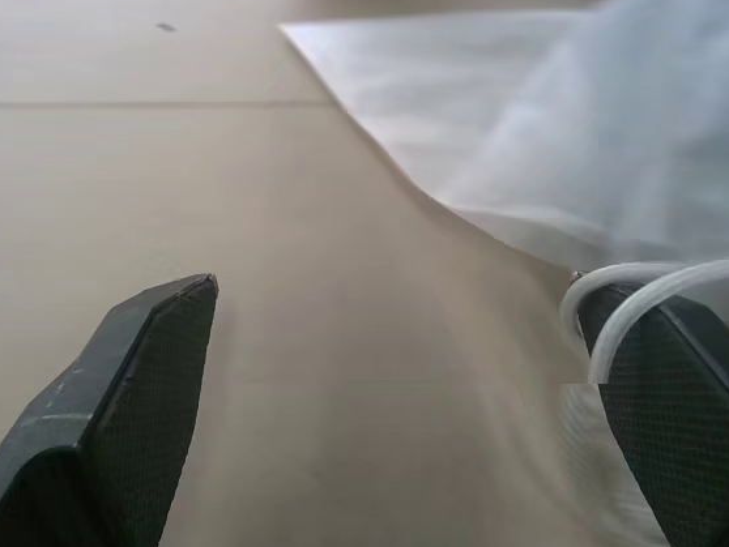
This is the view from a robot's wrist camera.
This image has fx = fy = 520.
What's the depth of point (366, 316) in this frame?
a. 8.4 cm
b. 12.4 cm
b

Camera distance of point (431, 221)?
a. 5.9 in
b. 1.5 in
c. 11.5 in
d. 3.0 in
a

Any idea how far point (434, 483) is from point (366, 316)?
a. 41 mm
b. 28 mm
a

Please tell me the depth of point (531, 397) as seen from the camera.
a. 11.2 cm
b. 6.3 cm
a

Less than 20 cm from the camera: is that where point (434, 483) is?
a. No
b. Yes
b

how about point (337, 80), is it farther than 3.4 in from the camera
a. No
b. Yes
b

